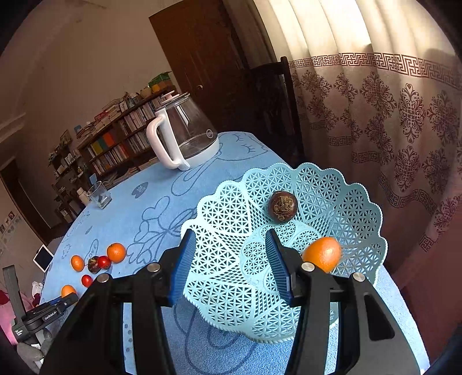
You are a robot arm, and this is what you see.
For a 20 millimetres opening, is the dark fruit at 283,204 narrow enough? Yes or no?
no
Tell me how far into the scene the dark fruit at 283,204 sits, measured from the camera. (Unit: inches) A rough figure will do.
8 inches
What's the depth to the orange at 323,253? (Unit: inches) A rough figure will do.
6 inches
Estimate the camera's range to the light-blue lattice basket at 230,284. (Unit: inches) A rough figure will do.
7 inches
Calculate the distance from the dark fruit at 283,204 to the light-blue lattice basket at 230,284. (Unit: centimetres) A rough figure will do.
11 centimetres
